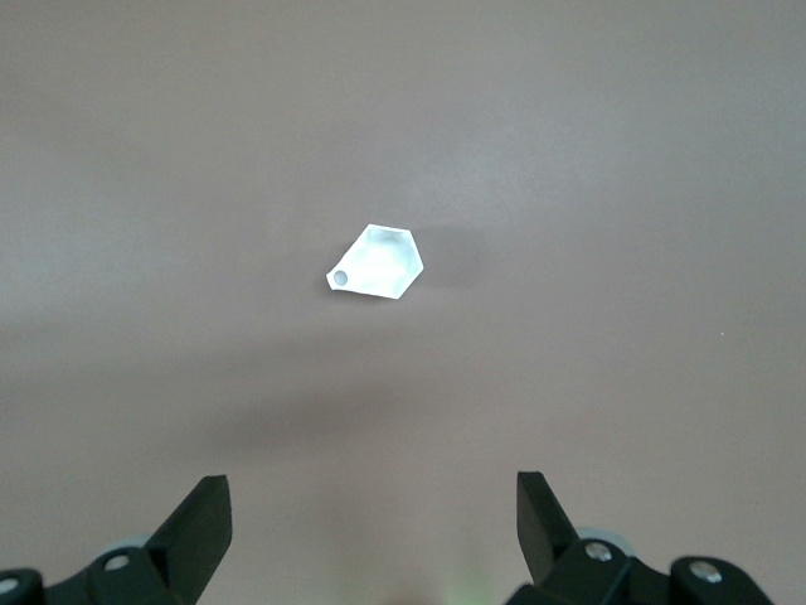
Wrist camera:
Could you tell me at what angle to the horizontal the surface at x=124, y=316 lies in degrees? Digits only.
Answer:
0
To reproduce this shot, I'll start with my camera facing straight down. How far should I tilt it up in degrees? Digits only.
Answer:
7
